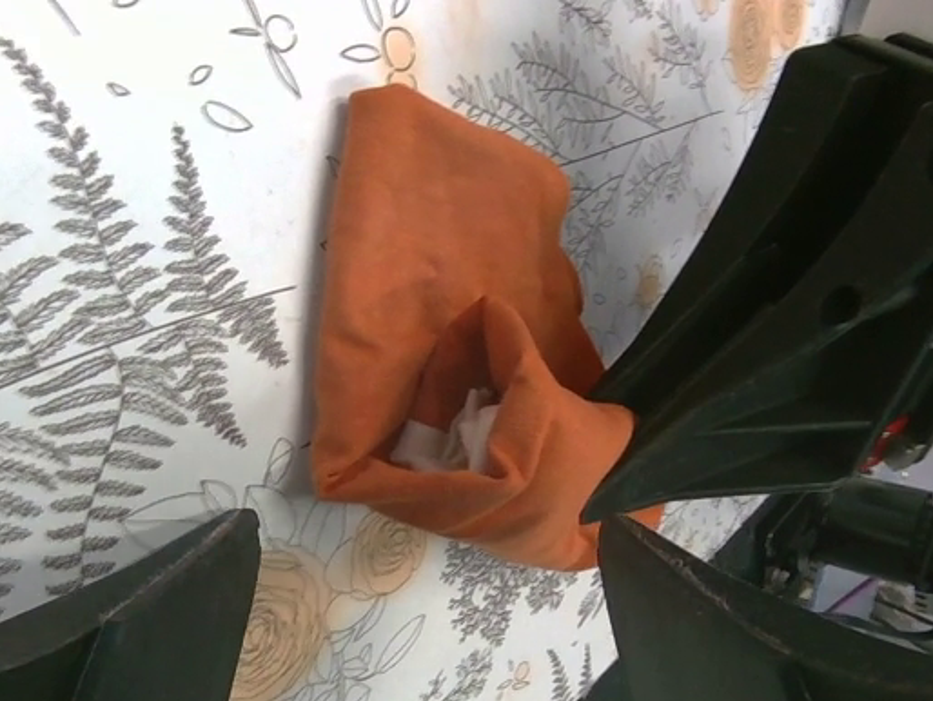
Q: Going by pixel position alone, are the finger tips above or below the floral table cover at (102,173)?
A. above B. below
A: B.
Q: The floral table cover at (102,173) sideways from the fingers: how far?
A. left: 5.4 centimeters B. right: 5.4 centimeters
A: A.
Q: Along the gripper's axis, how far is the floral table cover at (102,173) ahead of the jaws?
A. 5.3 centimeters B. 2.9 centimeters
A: B.
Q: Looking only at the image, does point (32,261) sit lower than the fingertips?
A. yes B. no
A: B.
